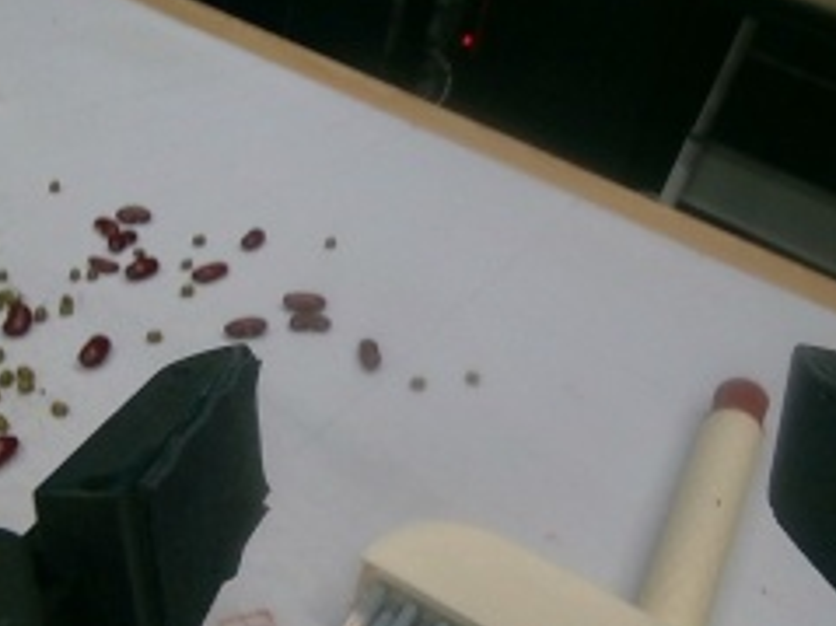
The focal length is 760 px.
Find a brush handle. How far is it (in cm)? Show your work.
Position in the image: (676, 596)
Opposite edges: (676, 495), (736, 514)
Apparent span = sqrt((736 - 676)^2 + (514 - 495)^2) = 63 px
Physical span: about 2.0 cm
Depth = focal length * physical span / apparent span = 760 * 2.0 / 63 = 24.1 cm
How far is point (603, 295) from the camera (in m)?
0.38
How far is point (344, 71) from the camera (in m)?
0.59
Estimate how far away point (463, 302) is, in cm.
34.5
